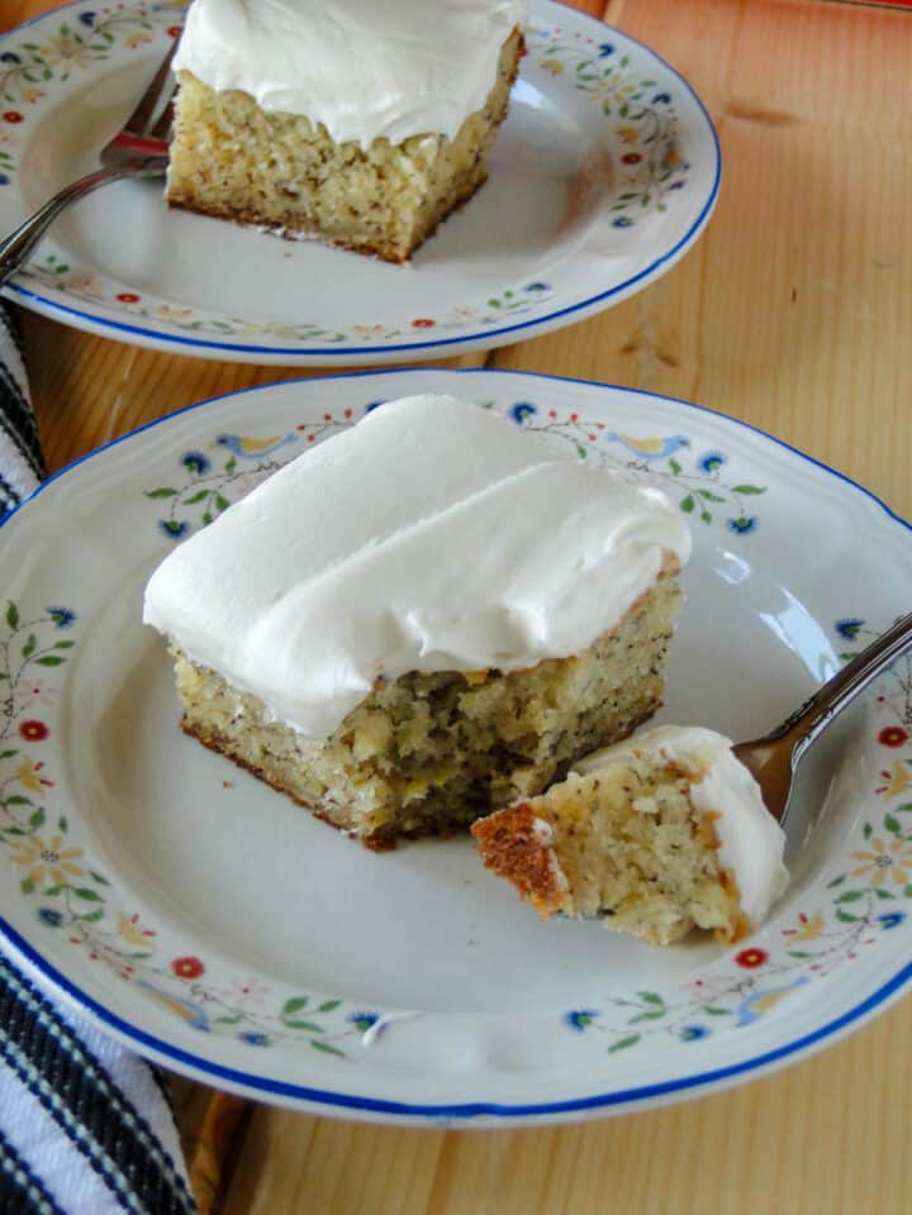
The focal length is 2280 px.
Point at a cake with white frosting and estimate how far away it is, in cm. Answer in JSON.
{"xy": [422, 616], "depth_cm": 41.0}
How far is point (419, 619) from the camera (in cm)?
41.0
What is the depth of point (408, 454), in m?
0.440
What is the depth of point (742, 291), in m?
0.603
